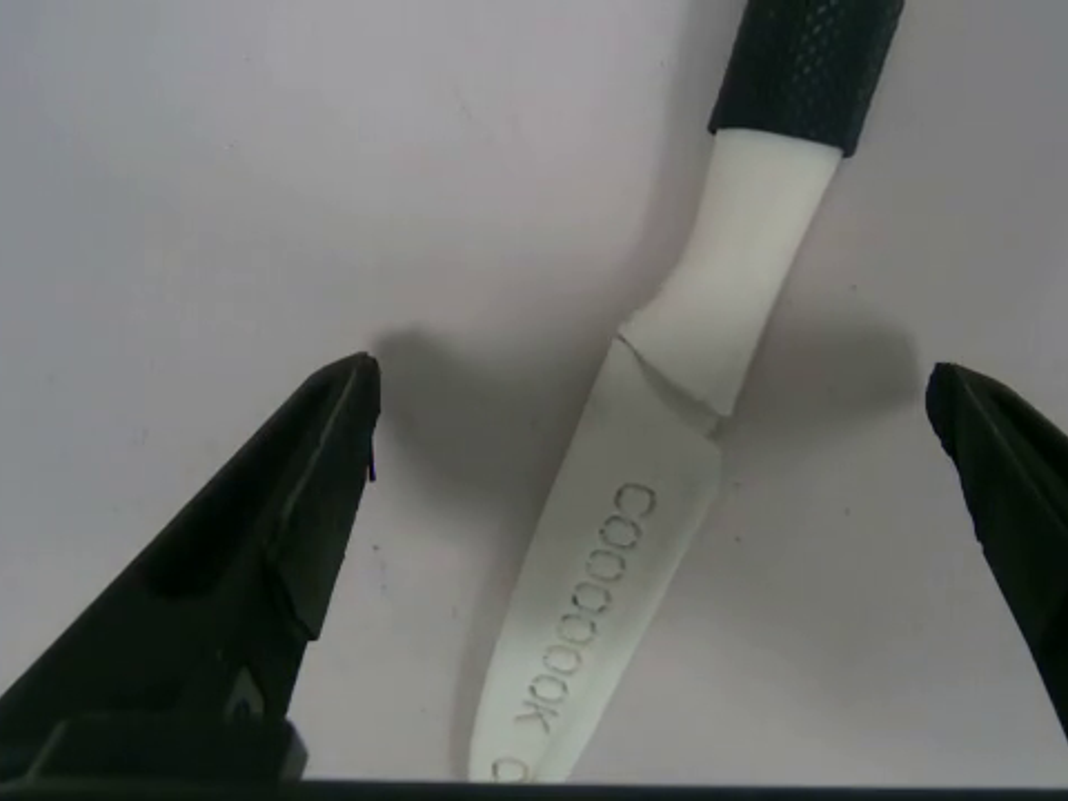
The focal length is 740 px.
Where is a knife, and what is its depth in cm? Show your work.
Pixel: (639, 475)
Endpoints: (607, 357), (732, 408)
Size in pixels = sqrt((732 - 607)**2 + (408 - 357)**2) = 135 px
True size ~ 2.5 cm
Distance from the camera = focal length * true size / size in pixels = 740 * 2.5 / 135 = 13.7 cm
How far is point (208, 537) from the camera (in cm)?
8.3
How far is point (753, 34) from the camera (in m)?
0.121
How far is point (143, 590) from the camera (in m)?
0.074
